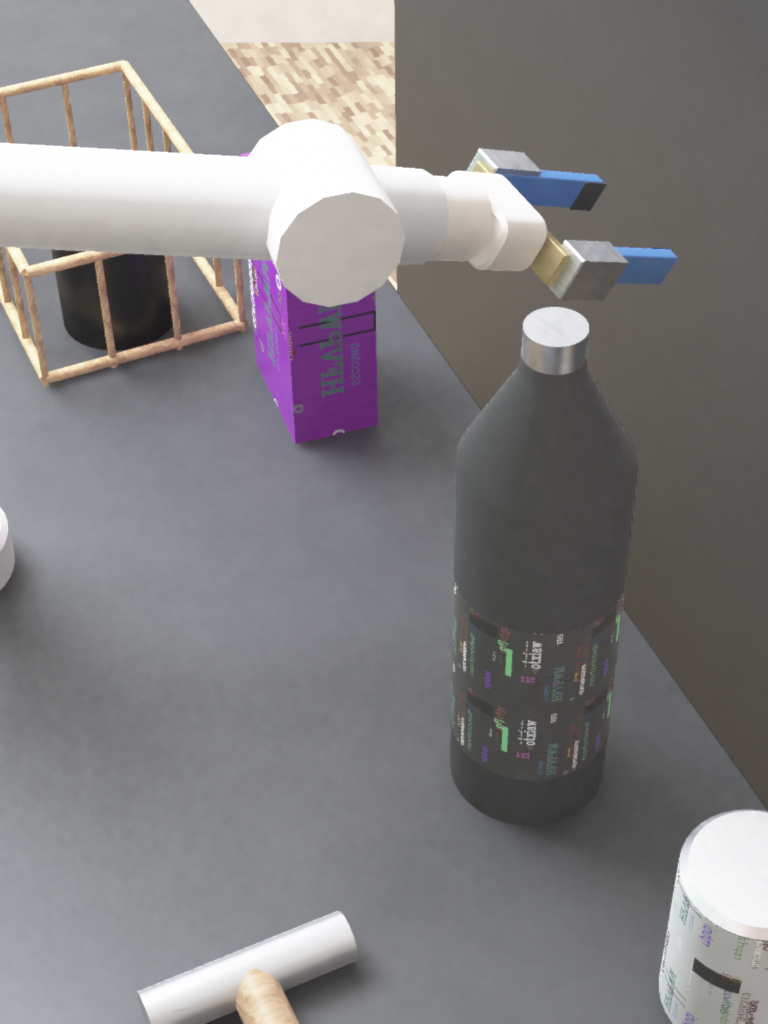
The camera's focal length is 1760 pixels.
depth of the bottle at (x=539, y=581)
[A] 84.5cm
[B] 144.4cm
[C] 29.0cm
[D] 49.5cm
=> A
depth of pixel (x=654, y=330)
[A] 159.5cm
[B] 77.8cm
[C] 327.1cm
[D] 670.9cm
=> A
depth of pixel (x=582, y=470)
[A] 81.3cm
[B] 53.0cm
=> A
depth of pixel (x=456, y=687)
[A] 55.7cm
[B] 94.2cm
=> B
